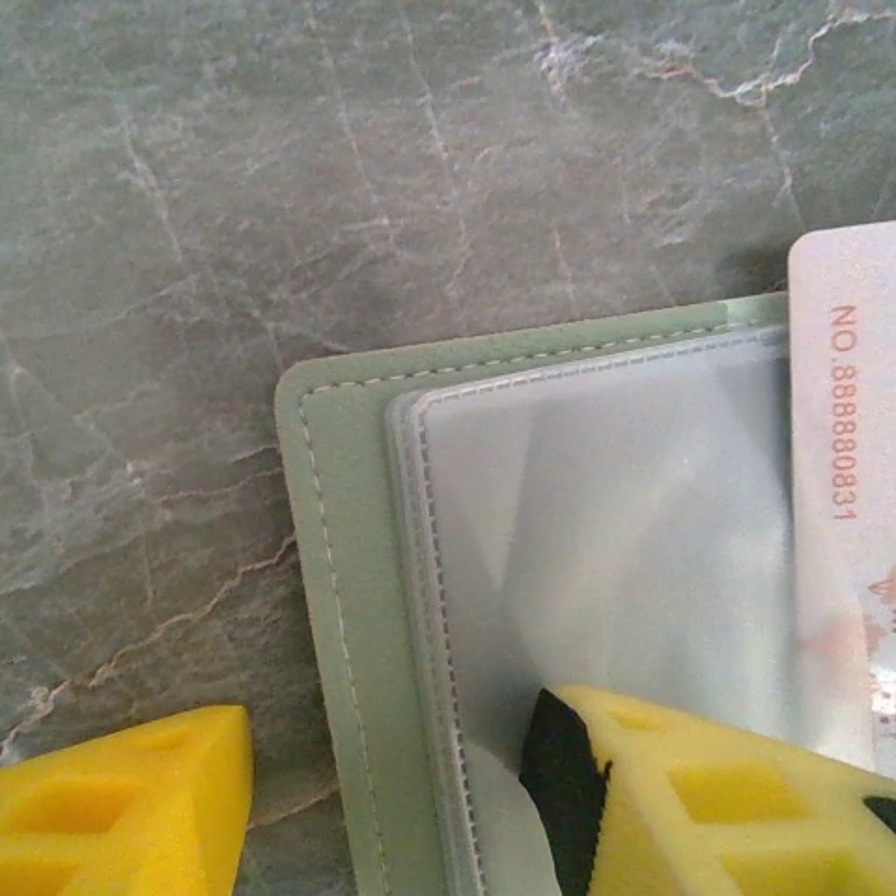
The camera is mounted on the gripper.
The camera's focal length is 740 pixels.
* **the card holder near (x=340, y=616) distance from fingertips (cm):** 1.6
